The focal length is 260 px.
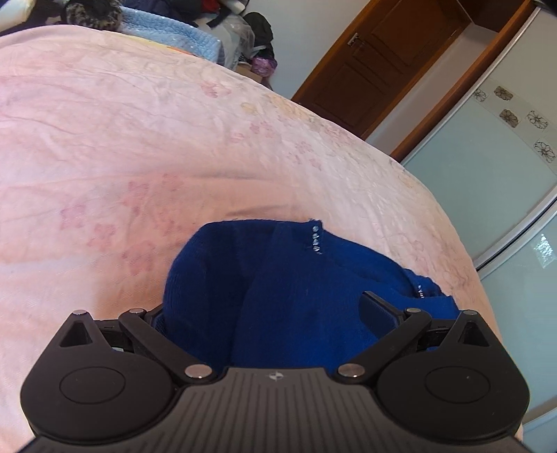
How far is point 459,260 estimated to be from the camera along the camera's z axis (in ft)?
1.714

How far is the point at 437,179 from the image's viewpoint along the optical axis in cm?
111.0

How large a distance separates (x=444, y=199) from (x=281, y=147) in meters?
1.089

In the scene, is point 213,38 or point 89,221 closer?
point 89,221

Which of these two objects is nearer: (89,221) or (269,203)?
(89,221)

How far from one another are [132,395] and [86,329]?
0.043 m

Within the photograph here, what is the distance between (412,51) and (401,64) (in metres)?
0.184

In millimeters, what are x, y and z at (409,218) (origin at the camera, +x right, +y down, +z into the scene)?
(269, -26, 465)

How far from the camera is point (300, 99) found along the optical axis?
2077mm

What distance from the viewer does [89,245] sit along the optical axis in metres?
0.121

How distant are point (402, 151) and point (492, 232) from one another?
727 mm

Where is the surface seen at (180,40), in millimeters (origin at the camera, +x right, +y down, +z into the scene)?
(-223, -454, 464)

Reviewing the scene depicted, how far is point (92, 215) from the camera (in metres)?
0.131

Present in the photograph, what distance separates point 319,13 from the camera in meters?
1.482

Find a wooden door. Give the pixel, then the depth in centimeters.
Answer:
(376,63), 181.7 centimeters

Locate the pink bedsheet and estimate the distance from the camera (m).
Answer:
(139, 139), 0.189 m

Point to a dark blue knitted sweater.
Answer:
(279, 289)

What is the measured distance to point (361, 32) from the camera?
62.62 inches

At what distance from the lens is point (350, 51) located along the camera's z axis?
1733 millimetres

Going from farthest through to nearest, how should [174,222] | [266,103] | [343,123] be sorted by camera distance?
[343,123]
[266,103]
[174,222]
